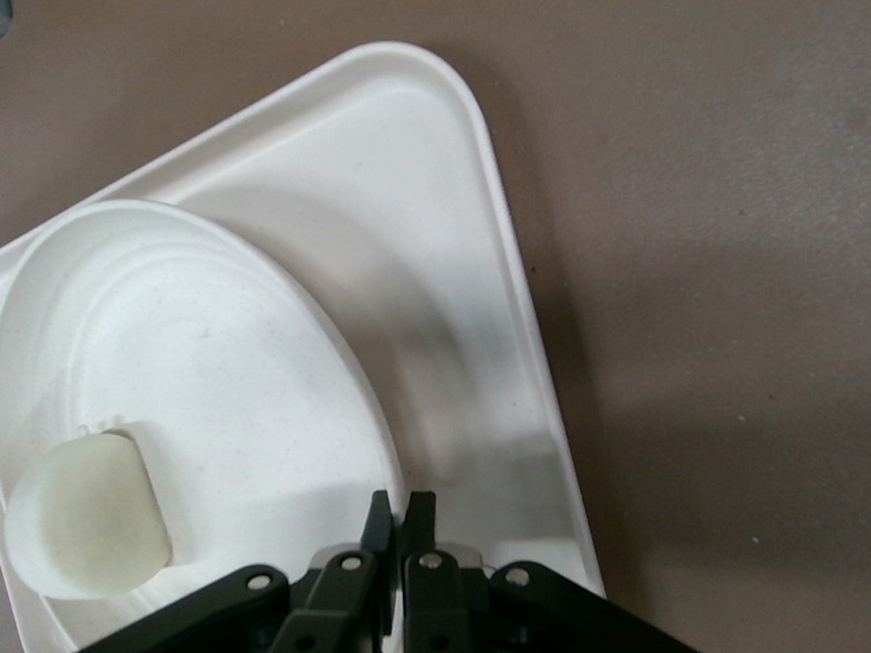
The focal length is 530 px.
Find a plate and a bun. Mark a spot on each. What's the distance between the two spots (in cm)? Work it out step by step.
Plate: pixel (204, 353), depth ≈ 19.1 cm
Bun: pixel (89, 516), depth ≈ 19.2 cm
Difference in the image plane ≈ 7.5 cm
Depth difference = 19.2 - 19.1 = 0.1 cm
Total distance = sqrt(difference in the image plane^2 + depth difference^2) = sqrt(7.5^2 + 0.1^2) = 7.5 cm
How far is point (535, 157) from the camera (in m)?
0.14
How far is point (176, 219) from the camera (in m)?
0.17
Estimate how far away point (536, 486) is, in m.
0.15
